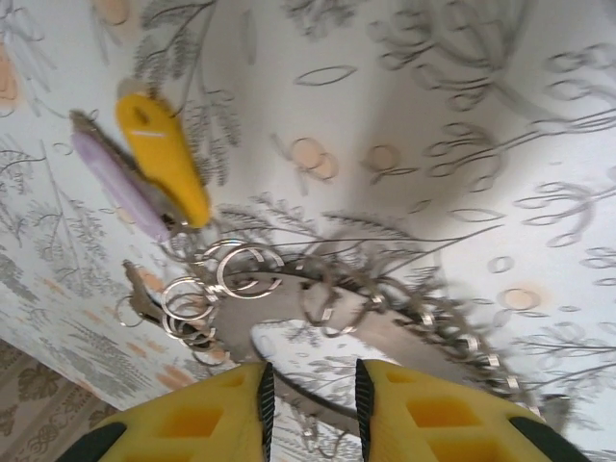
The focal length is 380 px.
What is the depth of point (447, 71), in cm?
7.0
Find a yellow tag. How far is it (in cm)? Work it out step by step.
Position in the image: (152, 132)
Edges: (135, 93), (199, 227)
Size in pixels = sqrt((199 - 135)**2 + (227 - 93)**2) = 148 px
Real size ~ 4.7 cm
Distance = focal length * real size / size in pixels = 380 * 4.7 / 148 = 12.1 cm
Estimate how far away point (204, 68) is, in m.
0.092
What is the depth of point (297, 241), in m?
0.123
